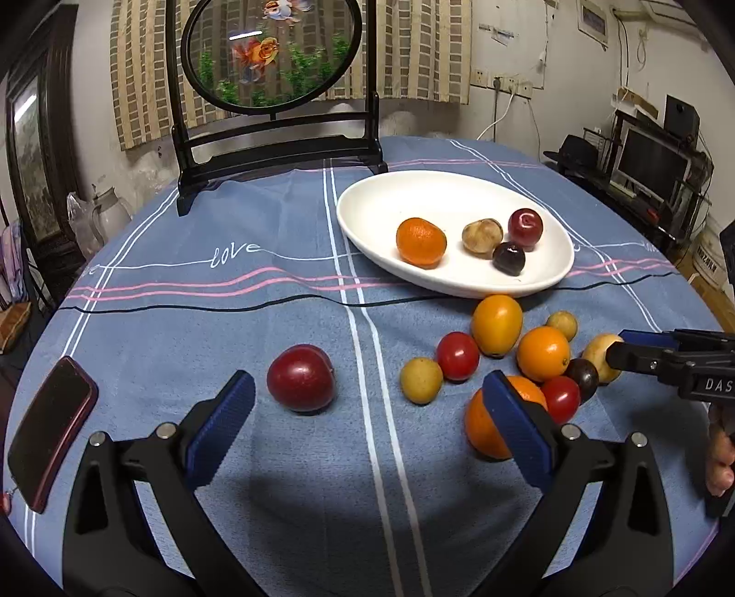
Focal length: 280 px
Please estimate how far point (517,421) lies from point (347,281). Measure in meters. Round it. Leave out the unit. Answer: 0.18
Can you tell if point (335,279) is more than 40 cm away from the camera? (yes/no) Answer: No.
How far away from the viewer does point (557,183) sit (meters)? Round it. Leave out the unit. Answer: 0.44
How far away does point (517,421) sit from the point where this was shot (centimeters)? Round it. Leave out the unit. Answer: 8
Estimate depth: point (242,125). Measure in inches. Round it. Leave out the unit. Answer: 35
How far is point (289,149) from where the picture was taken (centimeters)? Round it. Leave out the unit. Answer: 43
